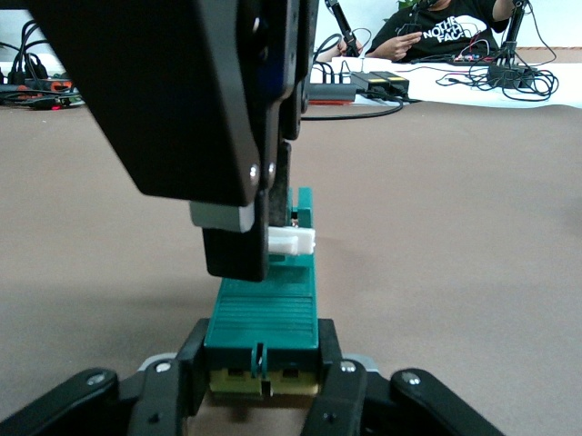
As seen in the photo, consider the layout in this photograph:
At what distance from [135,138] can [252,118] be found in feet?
0.104

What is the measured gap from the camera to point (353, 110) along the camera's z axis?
55.2 centimetres

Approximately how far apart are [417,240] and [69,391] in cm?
20.7

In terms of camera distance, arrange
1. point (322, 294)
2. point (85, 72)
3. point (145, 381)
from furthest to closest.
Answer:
point (322, 294)
point (145, 381)
point (85, 72)

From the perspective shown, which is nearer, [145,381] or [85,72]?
[85,72]

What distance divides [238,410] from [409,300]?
0.104 m

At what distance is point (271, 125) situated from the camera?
104 millimetres

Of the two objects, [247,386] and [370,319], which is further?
[370,319]

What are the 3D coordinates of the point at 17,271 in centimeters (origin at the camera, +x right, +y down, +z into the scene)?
(-16.9, 3.0, 21.4)

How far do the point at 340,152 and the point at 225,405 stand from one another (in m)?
0.306

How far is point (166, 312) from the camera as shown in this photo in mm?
184

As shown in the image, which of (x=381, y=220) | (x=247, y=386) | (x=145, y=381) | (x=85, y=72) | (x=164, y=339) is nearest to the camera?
(x=85, y=72)

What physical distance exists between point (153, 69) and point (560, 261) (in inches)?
9.86

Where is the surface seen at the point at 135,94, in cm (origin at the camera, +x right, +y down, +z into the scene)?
(-3.4, -2.7, 7.5)

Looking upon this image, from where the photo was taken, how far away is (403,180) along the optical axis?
1.069 ft

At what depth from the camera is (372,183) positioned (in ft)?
1.051

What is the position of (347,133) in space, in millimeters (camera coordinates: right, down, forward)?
(69, -113, 450)

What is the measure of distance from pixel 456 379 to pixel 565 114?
55.7 cm

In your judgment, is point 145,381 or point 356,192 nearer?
point 145,381

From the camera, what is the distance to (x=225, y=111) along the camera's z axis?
0.077 metres

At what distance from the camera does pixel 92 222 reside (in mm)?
264

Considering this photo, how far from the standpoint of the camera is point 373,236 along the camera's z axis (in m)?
0.245

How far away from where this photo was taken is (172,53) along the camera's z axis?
6.8 centimetres
